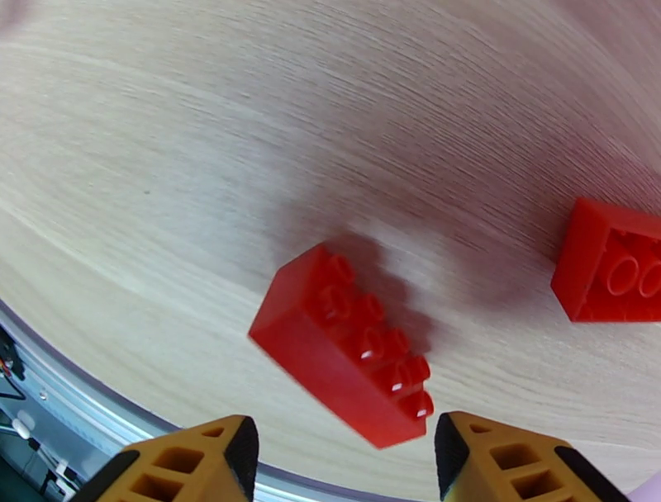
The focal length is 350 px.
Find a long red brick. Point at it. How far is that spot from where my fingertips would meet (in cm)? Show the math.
Where the fingertips would meet: pixel (349, 432), depth ~ 9.0 cm
Long red brick: pixel (347, 360), depth ~ 8.5 cm
Forward = object depth - fingertip depth = 8.5 - 9.0 = -0.5 cm
Right of the fingertips ~ -0.1 cm
Down from the fingertips ~ -2.4 cm
Straight-line distance = sqrt(forward**2 + right**2 + down**2) = sqrt((-0.5)**2 + (-0.1)**2 + (-2.4)**2) = 2.5 cm
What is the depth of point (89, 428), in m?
0.227
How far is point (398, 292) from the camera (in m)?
0.110
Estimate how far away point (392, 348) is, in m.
0.103
